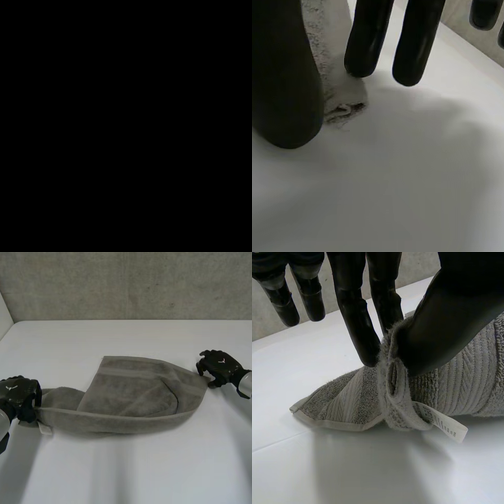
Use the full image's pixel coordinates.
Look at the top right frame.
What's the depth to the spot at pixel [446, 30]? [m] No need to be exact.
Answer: Approximately 0.54 m.
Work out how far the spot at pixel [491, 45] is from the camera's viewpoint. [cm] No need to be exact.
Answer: 53 cm, roughly.
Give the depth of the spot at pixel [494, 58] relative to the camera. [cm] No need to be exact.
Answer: About 52 cm from the camera.
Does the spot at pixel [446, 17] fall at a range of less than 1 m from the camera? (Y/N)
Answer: Y
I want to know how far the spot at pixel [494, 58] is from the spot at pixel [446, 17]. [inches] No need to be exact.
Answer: It's about 5 in.
